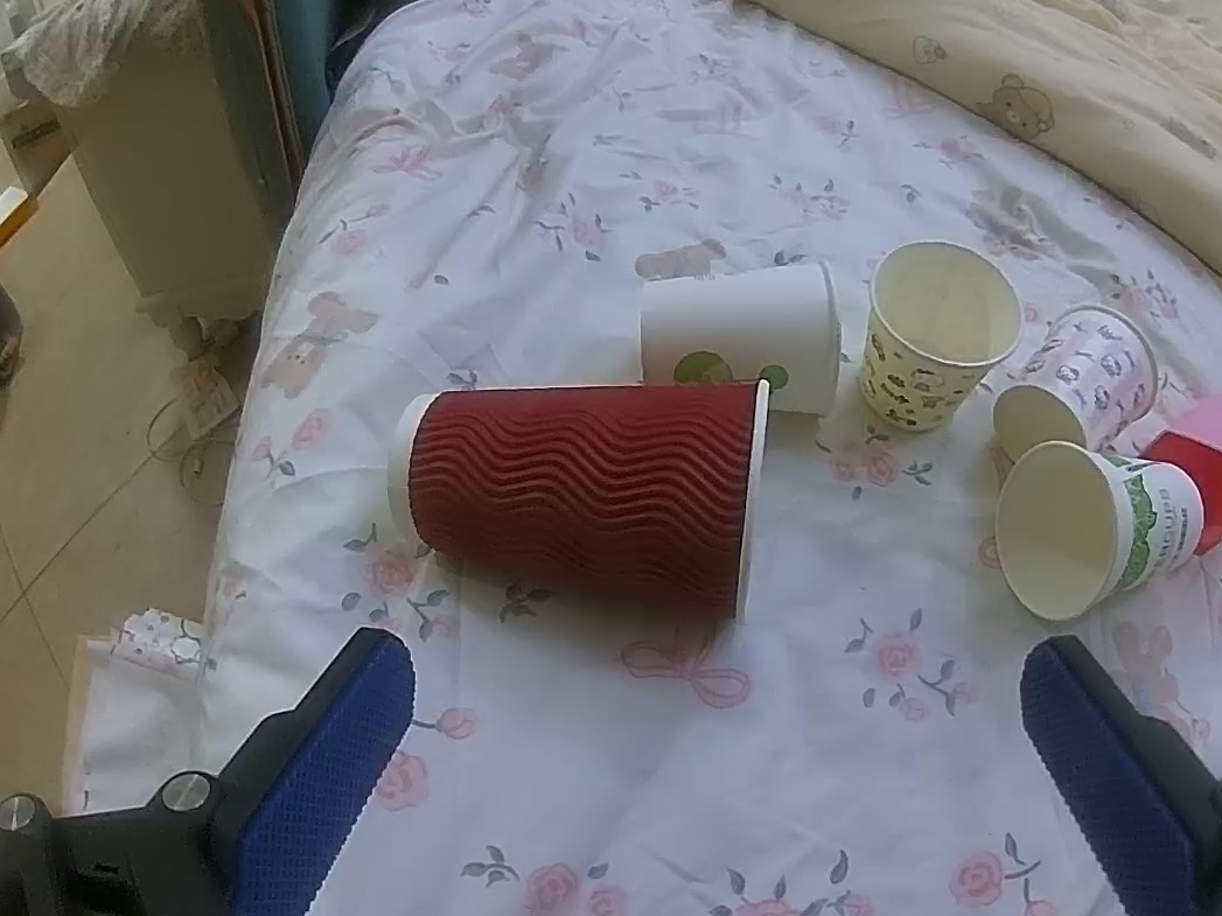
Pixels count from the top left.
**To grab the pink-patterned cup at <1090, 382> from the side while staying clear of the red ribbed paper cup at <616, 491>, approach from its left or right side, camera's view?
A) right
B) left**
A

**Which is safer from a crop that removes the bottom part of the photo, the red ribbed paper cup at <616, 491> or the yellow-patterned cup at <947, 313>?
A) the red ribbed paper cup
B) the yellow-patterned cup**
B

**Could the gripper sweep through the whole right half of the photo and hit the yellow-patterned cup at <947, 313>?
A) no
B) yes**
B

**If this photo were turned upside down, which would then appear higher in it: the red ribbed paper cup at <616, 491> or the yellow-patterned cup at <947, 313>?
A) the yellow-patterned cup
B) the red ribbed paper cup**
B

